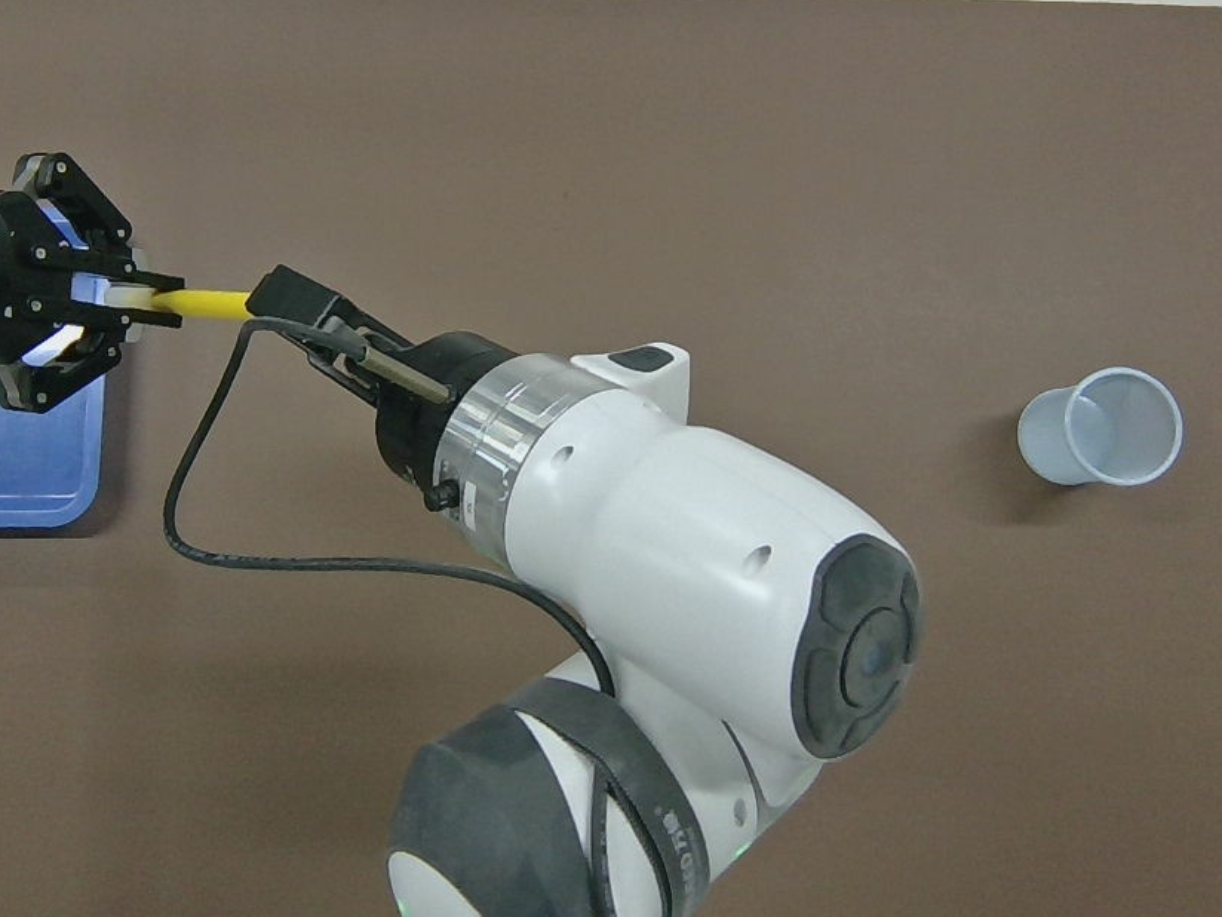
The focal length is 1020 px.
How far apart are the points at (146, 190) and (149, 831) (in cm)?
53.8
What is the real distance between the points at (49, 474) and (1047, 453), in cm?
83.2
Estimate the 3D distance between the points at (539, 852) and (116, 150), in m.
0.78
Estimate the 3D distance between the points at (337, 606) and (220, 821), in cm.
19.2
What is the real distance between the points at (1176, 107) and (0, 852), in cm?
119.7
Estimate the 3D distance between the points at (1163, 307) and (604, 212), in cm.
49.9
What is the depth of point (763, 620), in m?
0.30
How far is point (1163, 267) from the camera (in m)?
0.90
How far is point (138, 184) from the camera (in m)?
0.90
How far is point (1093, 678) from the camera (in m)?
0.85
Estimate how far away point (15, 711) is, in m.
0.82
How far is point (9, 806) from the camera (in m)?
0.82
